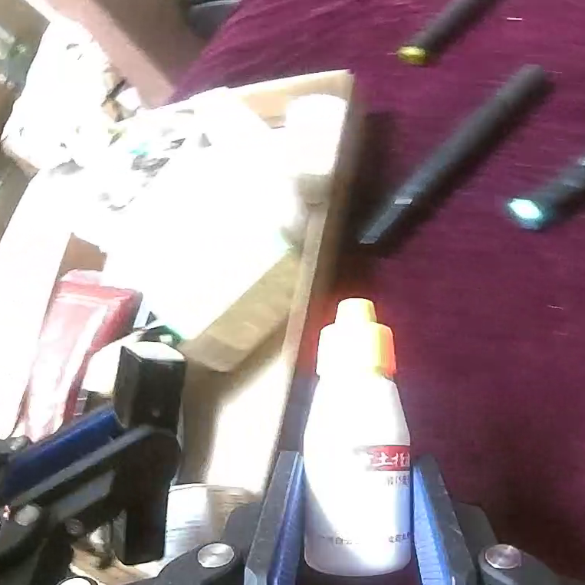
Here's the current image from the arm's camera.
Which direction, right or left as seen in the image, should the white bottle near (356, 451) be nudged to get it closer to the tube?
Answer: left
After swapping the white bottle near (356, 451) with the tube, is the white bottle near (356, 451) on the right or left side of the tube, as seen by the camera?
Answer: left
Which wording, farther from or closer to, turns 'the tube is ___ the lens than the white bottle near (356, 451)' into a correct statement?
Answer: farther from
Switching sharp focus from the white bottle near (356, 451) to the tube, should the focus distance move farther or nearer?
Answer: farther
